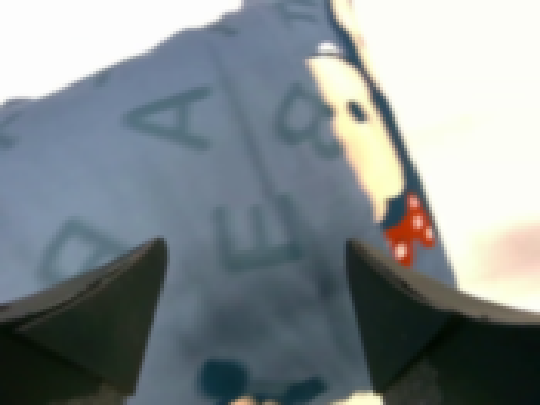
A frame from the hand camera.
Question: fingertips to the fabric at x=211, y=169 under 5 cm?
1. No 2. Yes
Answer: 1

